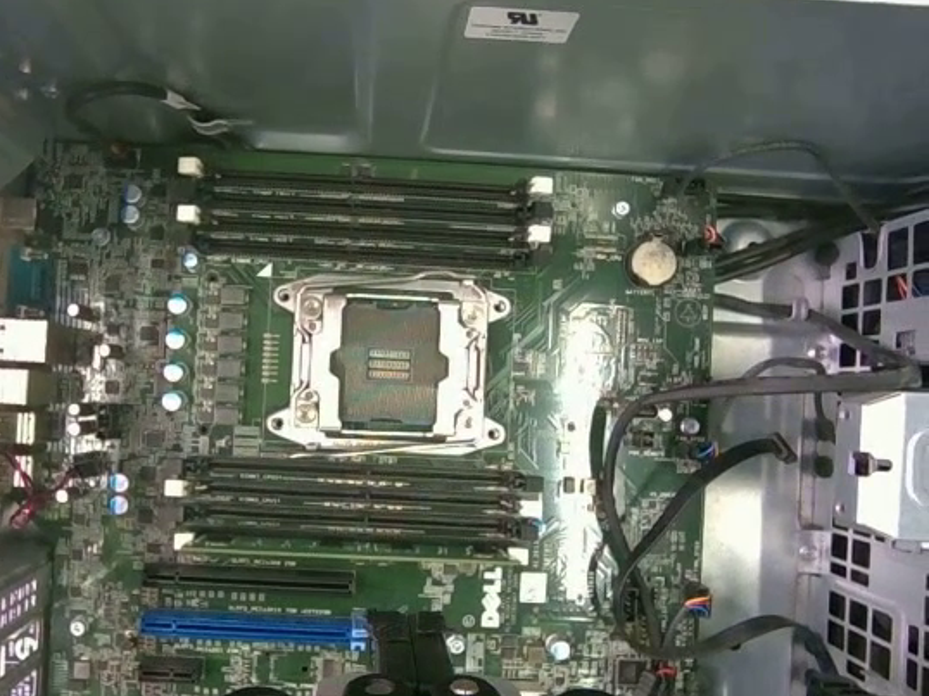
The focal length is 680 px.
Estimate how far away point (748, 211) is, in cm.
31.9
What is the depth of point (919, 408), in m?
0.22
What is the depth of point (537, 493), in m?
0.30
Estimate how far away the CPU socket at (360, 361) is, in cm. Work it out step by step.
Real span ≈ 8.4 cm
Opposite edges: (292, 360), (484, 365)
Span in pixels = √((484 − 292)² + (365 − 360)²) = 192 px
Distance = focal length × real span ÷ span in pixels = 680 × 8.4 ÷ 192 = 29.8 cm
